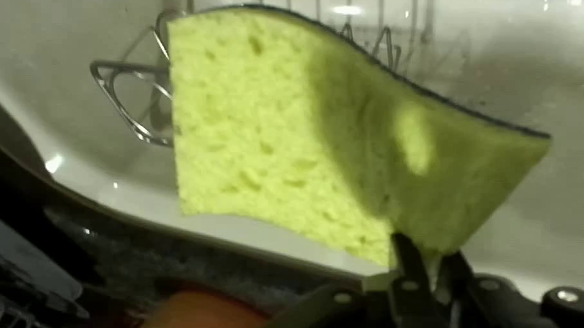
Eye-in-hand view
- Not the length, the width: how wide is the sponge at pixel (325, 150)?
- ~0.070 m
- So how long's the sponge at pixel (325, 150)?
- ~0.122 m
